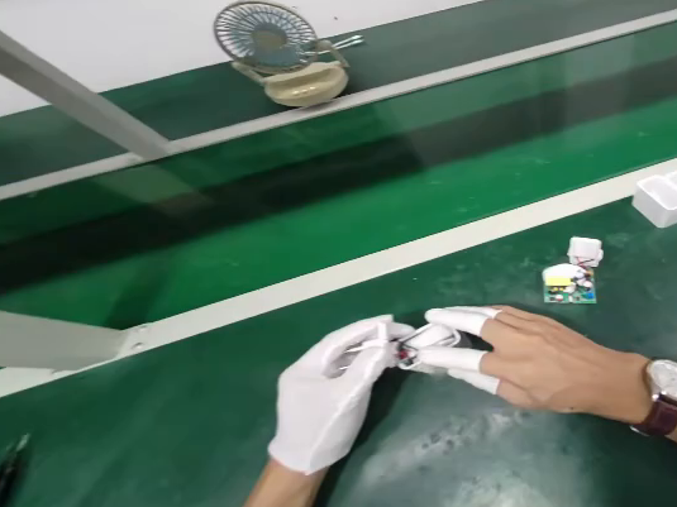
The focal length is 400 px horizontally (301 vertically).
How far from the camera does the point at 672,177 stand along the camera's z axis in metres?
0.333

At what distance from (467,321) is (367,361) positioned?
8.4 cm

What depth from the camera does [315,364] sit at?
1.269 feet

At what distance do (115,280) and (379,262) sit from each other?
0.395 metres

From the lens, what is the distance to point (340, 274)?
0.527 m

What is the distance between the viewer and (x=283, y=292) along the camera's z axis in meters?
0.553

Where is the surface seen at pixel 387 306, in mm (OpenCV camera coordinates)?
(53, 77, 473)

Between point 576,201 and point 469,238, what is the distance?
0.477ft

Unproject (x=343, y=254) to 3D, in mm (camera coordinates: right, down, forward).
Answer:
(6, 2, 550)

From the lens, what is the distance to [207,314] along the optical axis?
1.916 feet

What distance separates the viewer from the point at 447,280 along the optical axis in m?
0.456

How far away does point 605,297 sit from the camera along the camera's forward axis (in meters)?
0.362

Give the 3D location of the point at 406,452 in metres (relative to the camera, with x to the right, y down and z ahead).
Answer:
(0.063, 0.221, 0.396)

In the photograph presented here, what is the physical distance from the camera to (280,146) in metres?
0.769

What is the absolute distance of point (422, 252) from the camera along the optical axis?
48.6cm
